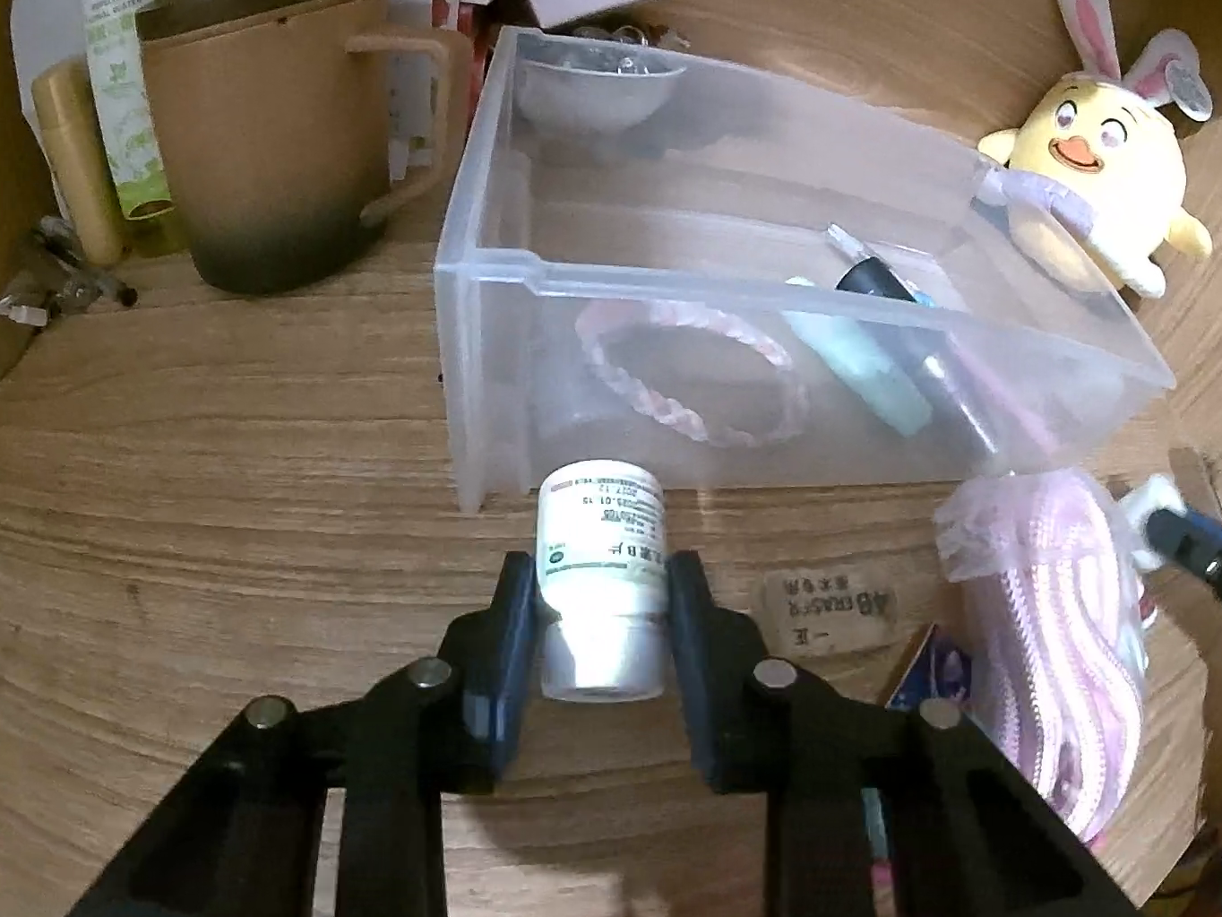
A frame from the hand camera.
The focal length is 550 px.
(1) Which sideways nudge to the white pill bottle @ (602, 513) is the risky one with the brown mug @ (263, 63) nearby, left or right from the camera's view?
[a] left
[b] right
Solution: a
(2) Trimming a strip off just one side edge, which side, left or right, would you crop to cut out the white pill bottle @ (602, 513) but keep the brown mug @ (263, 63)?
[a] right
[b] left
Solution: a
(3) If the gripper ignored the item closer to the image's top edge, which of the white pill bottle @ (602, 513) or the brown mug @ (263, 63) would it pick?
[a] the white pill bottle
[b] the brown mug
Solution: a
